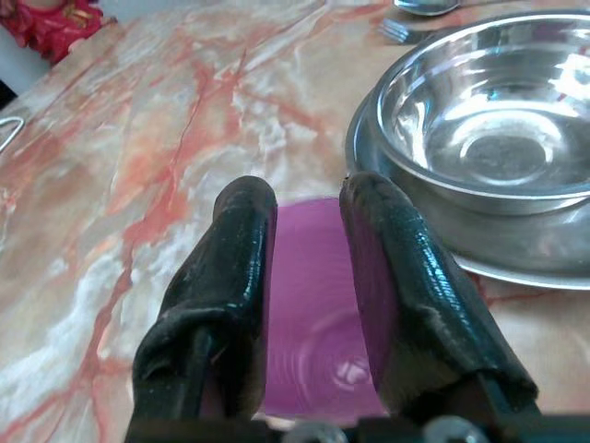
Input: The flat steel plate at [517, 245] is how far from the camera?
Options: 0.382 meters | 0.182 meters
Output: 0.182 meters
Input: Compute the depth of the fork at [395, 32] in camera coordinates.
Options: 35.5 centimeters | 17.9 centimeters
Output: 35.5 centimeters
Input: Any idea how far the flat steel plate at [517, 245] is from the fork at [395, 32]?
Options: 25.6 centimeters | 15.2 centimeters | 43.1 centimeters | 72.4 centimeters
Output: 25.6 centimeters
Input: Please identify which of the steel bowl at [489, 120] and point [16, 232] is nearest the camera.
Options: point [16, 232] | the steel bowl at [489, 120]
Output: the steel bowl at [489, 120]
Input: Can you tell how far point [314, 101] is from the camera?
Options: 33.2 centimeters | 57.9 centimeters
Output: 33.2 centimeters
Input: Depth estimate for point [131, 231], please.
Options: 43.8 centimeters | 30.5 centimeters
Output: 30.5 centimeters
